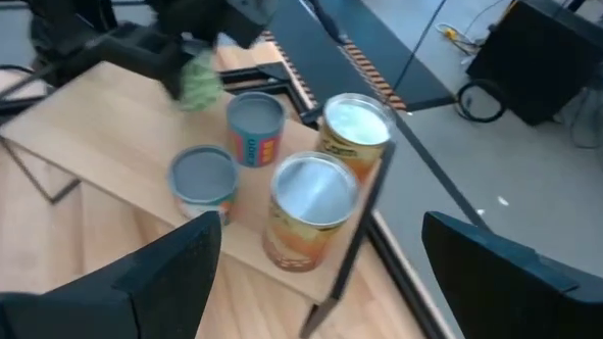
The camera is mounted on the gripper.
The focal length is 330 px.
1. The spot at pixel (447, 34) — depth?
9.0 feet
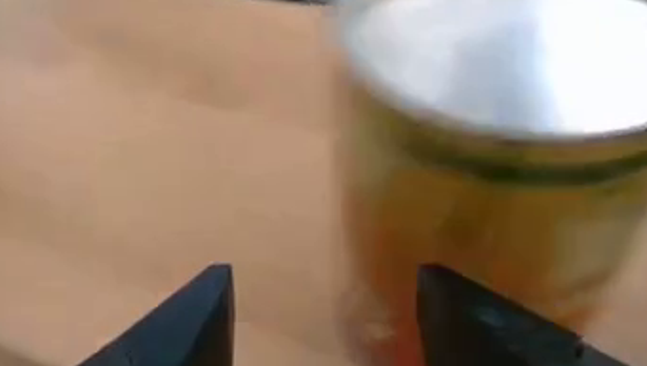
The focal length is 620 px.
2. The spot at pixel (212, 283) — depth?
0.3 feet
